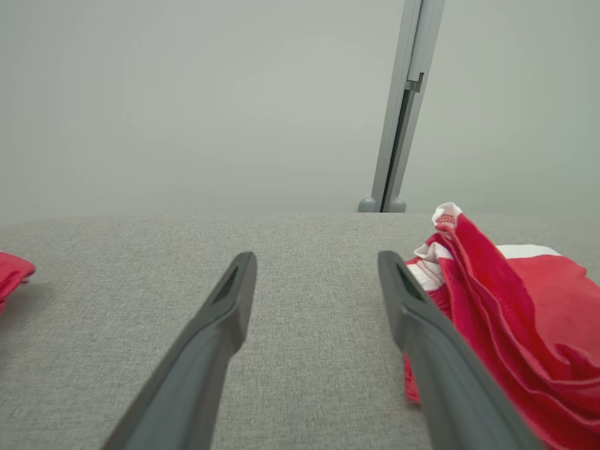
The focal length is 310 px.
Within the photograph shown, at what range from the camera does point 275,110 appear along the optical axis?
60.4 centimetres

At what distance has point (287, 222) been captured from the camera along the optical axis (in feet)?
1.149

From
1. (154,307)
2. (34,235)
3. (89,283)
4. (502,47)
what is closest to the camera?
(154,307)

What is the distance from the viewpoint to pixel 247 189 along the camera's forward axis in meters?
0.685

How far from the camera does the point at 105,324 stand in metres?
0.210

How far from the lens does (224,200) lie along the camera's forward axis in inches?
27.44

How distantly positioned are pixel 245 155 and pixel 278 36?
0.223 meters

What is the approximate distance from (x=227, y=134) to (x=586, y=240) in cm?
59.6

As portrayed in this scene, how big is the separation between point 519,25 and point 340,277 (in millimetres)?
619

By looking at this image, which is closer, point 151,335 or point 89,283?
point 151,335

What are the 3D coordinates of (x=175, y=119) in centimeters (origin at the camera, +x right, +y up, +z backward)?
(-23.3, 19.9, -60.6)

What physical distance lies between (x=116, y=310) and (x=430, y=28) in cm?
63.6

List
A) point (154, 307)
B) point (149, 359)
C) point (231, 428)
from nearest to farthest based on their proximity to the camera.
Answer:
point (231, 428) → point (149, 359) → point (154, 307)

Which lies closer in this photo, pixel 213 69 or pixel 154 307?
pixel 154 307

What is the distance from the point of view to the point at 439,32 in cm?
53.9

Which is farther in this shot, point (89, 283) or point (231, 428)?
point (89, 283)

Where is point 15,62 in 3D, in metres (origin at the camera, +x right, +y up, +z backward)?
(-0.484, 0.277, -0.542)

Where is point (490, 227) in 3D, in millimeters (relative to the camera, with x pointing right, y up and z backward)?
(230, -2, -350)

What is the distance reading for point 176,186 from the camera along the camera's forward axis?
0.675 m

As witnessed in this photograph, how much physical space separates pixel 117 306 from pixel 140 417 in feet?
0.654

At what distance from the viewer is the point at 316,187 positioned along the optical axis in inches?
27.19

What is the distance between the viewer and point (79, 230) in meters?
0.331

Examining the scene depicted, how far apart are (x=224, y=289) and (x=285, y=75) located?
0.566 m
